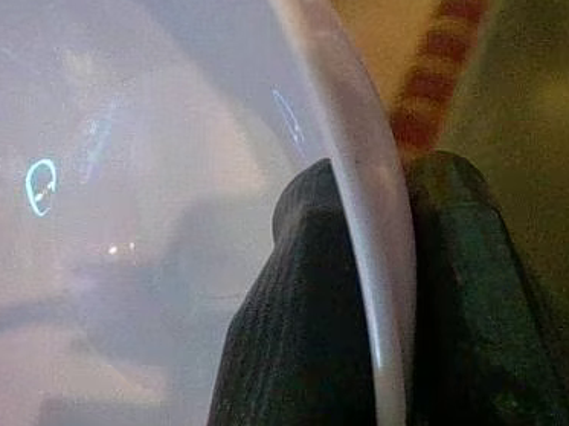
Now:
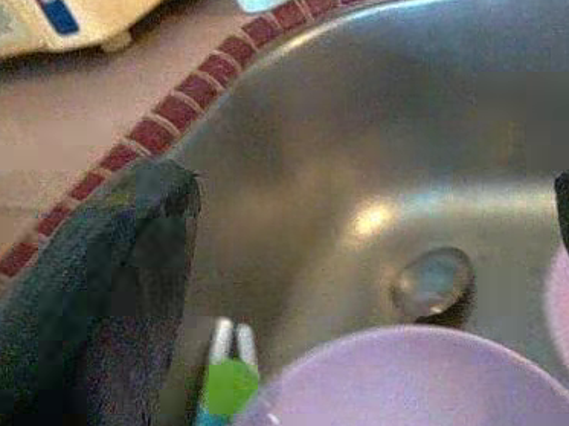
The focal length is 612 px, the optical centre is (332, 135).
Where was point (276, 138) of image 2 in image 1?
out of view
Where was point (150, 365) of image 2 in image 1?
on the gripper
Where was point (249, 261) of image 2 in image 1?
[568, 165]
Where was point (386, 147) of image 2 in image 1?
out of view
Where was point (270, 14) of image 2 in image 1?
out of view
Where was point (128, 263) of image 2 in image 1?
on the gripper
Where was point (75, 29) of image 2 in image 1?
out of view
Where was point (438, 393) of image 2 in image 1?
out of view
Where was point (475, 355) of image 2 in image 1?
out of view
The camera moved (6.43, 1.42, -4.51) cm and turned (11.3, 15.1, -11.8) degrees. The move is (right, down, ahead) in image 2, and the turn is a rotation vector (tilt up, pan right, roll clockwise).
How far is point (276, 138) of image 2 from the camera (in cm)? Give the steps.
In image 1: out of view, so can't triangulate
Depth by eye ≈ 33.2 cm
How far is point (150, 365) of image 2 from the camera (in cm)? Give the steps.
In image 1: it moves with the camera, so can't triangulate
Depth by eye ≈ 7.7 cm
